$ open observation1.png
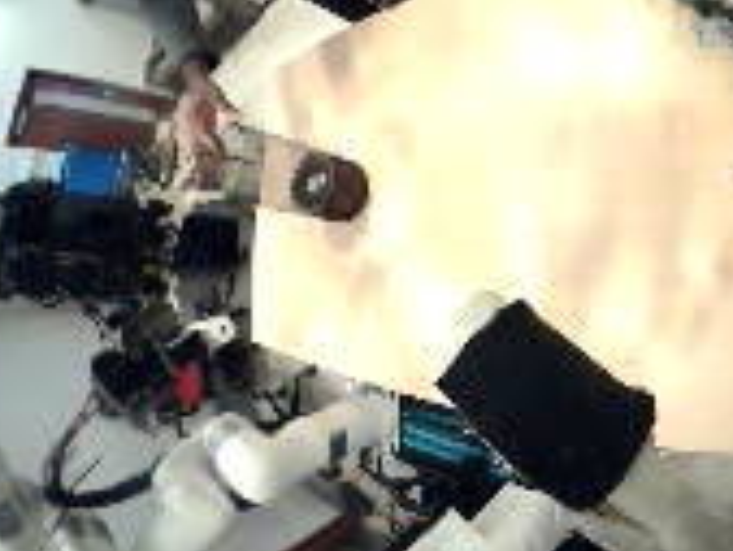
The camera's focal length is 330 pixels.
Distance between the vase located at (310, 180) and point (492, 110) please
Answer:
293 mm
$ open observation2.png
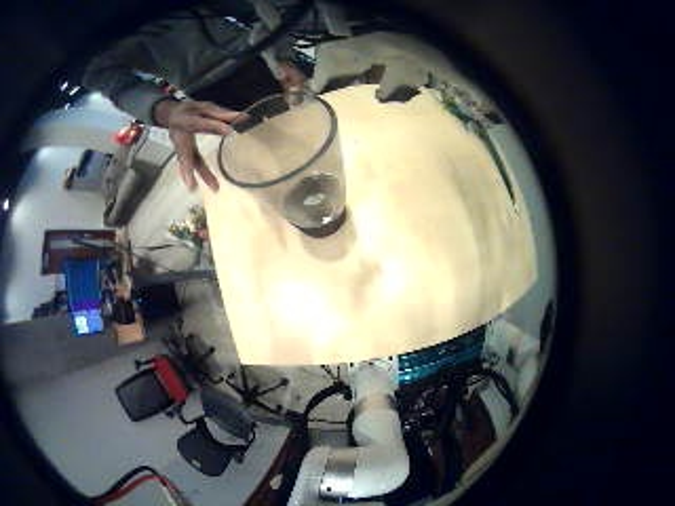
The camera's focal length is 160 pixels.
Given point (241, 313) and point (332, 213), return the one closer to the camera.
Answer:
point (332, 213)
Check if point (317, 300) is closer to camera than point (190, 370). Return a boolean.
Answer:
true
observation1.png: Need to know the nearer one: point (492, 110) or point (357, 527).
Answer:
point (492, 110)
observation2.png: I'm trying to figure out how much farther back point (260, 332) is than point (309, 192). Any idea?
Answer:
294 mm
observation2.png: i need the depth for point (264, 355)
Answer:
429 mm
